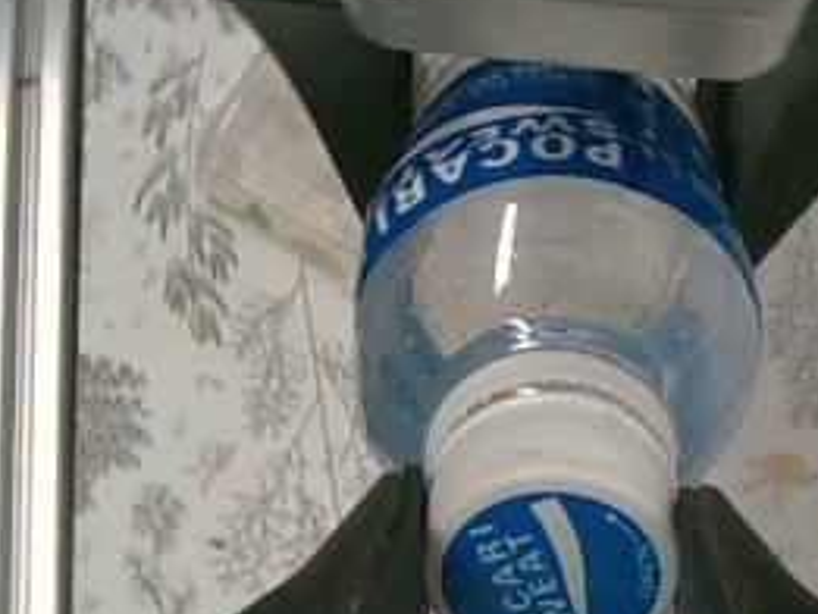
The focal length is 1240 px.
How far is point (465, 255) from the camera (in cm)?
15.8
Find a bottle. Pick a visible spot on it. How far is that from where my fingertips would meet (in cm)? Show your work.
Where the fingertips would meet: at (559, 508), depth ~ 14.9 cm
Bottle: at (553, 245), depth ~ 15.9 cm
Forward = object depth - fingertip depth = 15.9 - 14.9 = 1.0 cm
Right of the fingertips ~ -0.1 cm
Down from the fingertips ~ -3.2 cm
Distance = sqrt(forward**2 + right**2 + down**2) = sqrt(1.0**2 + (-0.1)**2 + (-3.2)**2) = 3.4 cm
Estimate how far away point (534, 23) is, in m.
0.109
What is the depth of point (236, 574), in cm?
42.1
